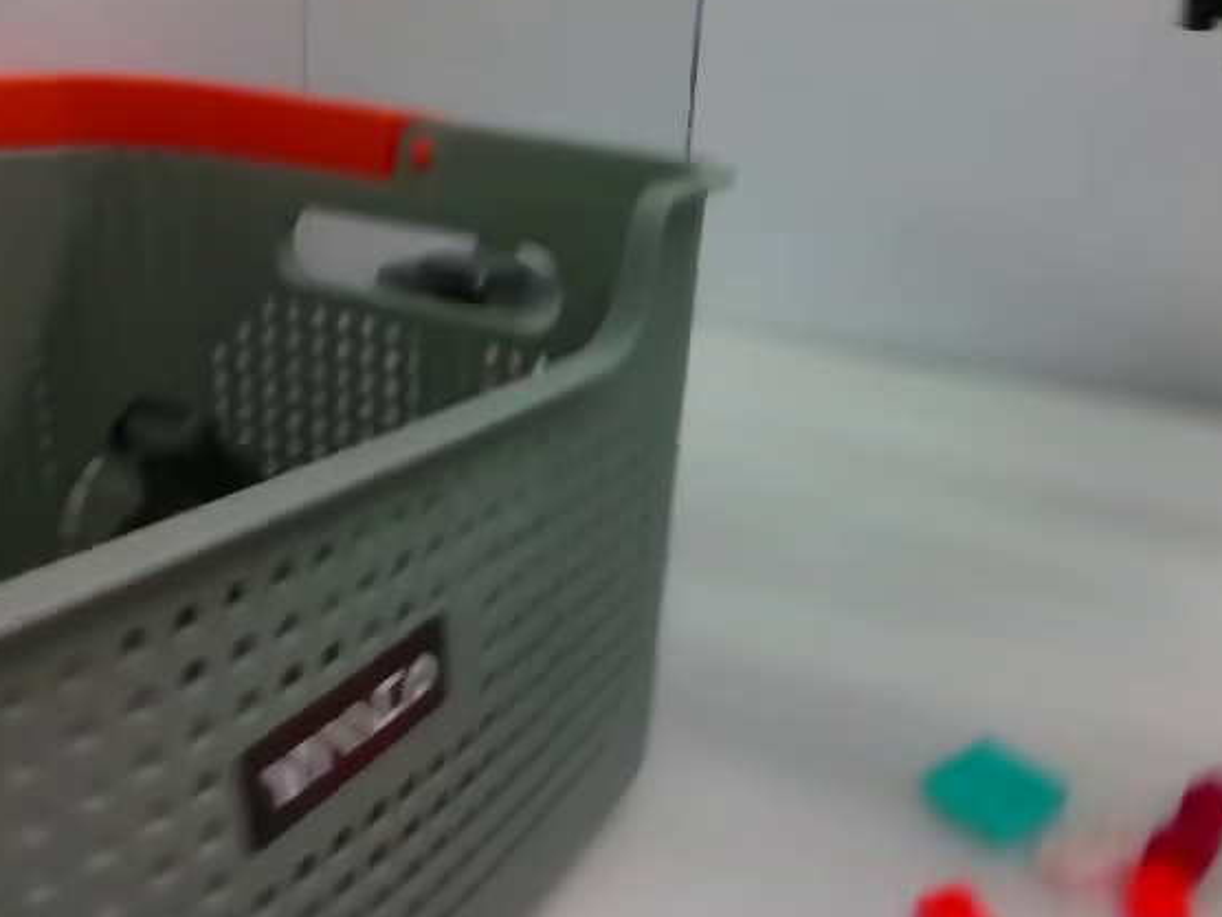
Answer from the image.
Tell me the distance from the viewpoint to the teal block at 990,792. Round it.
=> It's about 41 cm away.
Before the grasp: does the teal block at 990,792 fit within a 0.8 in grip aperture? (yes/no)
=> No
